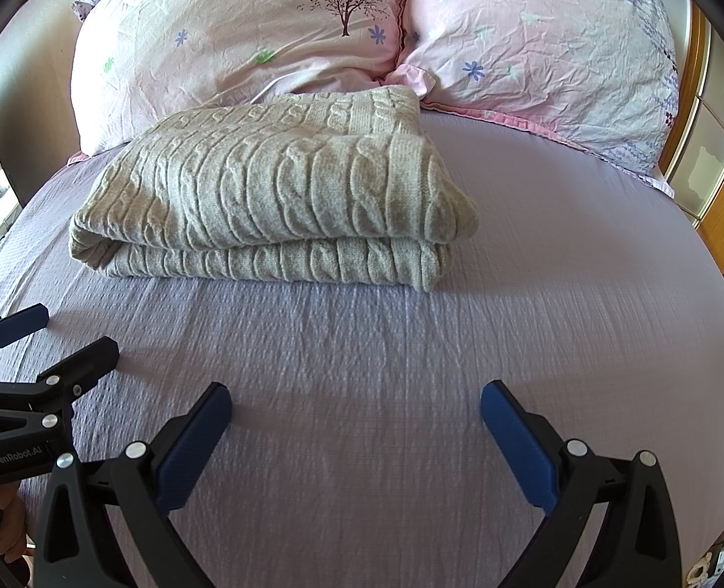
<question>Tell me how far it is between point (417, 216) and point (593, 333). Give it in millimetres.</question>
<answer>It comes to 128 mm.</answer>
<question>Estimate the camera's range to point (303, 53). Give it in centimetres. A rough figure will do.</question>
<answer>Roughly 23 cm from the viewpoint.</answer>
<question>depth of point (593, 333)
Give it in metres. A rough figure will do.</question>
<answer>Point (593, 333) sits about 0.14 m away.</answer>
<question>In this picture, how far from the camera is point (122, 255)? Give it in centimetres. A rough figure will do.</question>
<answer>Looks like 14 cm.</answer>
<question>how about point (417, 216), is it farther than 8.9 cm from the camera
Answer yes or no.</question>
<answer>Yes</answer>
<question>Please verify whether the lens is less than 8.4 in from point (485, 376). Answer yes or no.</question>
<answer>Yes</answer>
